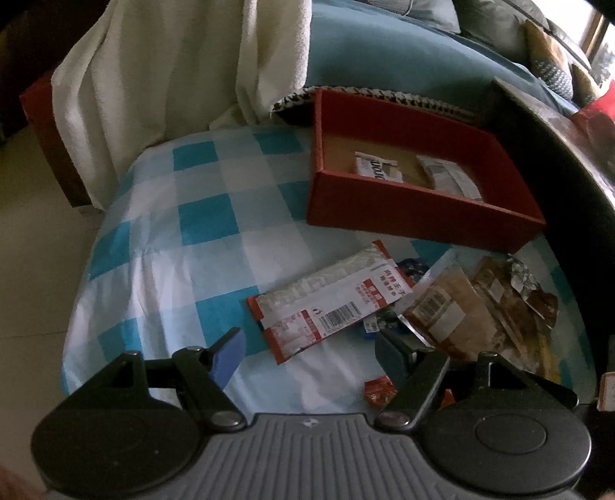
(1) After rotating the image 180 degrees, would the long white-and-red packet at [331, 304] be shown higher than the small red packet at [379, 390]?
Solution: no
(2) Suppose the checked cloth at [185, 230] and a cup placed at the exact middle of the image trade positions. Which way does the checked cloth at [185, 230] travel, right or left?
Solution: right
